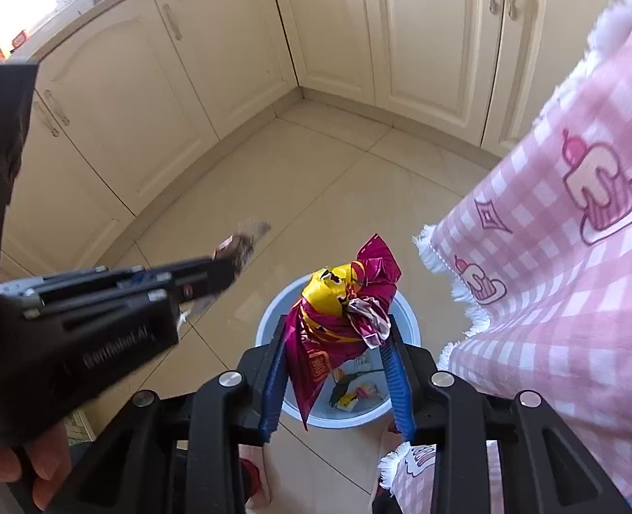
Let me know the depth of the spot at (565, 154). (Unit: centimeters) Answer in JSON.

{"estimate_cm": 9.3}

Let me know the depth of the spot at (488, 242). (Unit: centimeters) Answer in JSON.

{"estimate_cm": 18.2}

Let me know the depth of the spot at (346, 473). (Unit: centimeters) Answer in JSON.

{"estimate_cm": 52.2}

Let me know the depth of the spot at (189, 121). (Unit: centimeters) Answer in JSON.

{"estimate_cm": 91.0}

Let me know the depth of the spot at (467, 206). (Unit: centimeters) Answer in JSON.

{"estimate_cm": 18.9}

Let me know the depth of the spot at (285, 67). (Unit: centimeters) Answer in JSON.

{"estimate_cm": 105.7}

